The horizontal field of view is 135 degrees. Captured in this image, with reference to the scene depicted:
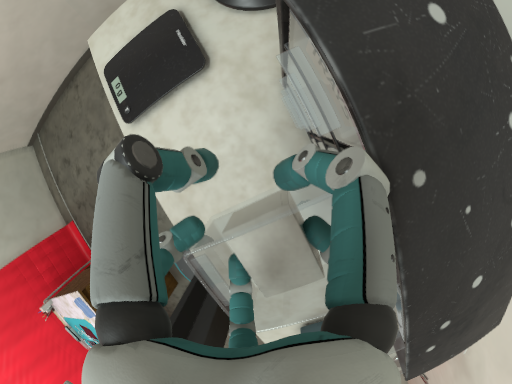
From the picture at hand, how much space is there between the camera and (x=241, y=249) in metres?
0.145

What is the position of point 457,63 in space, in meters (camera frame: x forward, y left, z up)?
(0.064, -0.106, 0.067)

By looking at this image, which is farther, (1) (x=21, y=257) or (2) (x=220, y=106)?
(1) (x=21, y=257)

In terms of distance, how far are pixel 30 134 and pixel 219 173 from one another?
2.518 m

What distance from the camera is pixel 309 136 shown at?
0.368m

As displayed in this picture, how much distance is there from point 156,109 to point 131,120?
6.0 cm

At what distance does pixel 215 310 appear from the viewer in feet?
2.655

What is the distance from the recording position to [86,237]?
66.82 inches

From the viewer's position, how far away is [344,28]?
71mm

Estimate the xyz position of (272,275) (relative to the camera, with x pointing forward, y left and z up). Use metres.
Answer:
(0.149, -0.012, -0.061)

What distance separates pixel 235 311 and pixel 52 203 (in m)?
2.633

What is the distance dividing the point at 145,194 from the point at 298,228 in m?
0.102

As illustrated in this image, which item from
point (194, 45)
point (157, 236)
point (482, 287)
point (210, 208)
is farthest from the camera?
point (210, 208)

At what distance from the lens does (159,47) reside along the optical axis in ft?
1.088

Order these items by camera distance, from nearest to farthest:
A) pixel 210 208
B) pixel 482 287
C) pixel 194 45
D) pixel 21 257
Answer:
1. pixel 482 287
2. pixel 194 45
3. pixel 210 208
4. pixel 21 257

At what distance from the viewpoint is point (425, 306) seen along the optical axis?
0.110 meters

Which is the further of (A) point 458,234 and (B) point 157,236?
(A) point 458,234

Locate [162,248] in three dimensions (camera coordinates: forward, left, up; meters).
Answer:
(0.122, 0.057, -0.035)

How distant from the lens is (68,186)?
5.061ft

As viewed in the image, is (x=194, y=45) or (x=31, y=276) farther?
(x=31, y=276)

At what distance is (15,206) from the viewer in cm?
115.5

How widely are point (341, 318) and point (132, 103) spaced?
0.481 metres

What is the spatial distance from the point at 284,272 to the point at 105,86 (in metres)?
0.540
